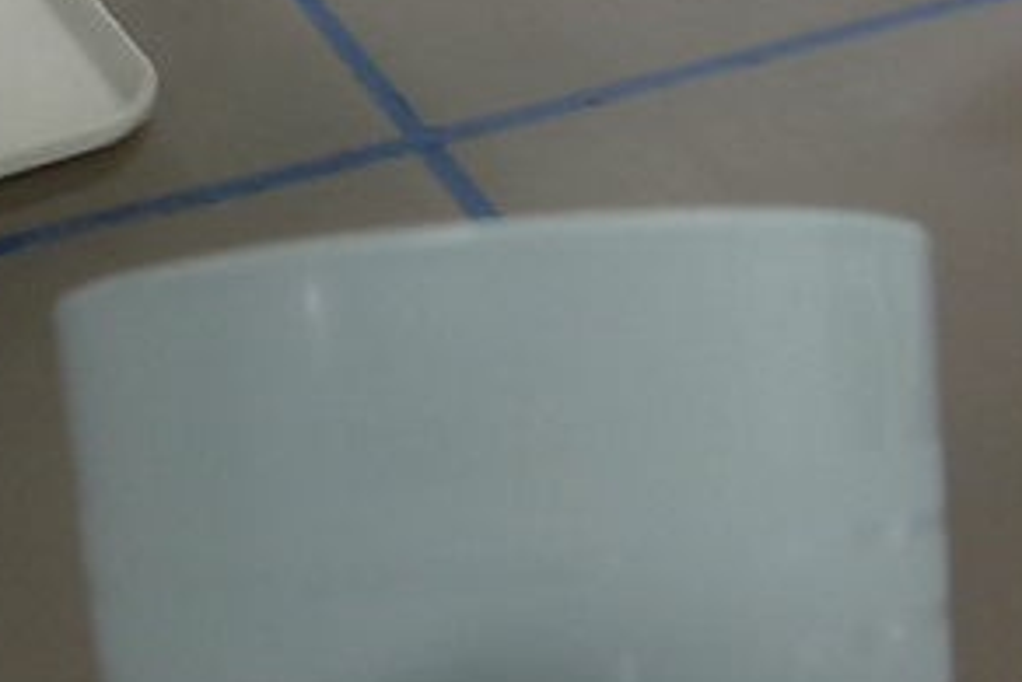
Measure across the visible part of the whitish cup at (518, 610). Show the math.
Real size: about 6.6 cm
Edge pixels: (95, 629), (944, 591)
Apparent size = sqrt((944 - 95)^2 + (629 - 591)^2) = 850 px
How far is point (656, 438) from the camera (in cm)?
10.9
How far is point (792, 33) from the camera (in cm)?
63.8
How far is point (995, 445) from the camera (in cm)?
44.9
